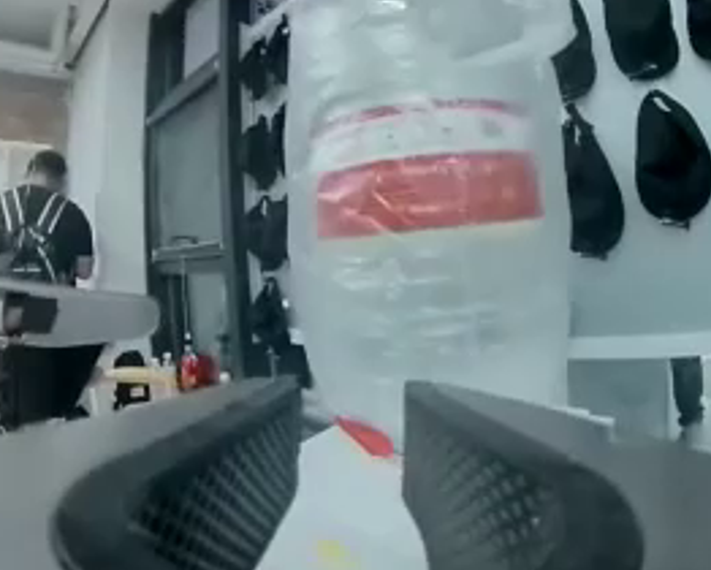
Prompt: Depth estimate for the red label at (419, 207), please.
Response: 0.299 m.

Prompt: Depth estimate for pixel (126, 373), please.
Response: 1.413 m.

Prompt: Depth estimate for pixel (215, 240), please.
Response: 1.659 m.

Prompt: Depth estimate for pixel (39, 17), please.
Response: 2.080 m.

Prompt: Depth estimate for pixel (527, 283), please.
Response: 0.312 m.

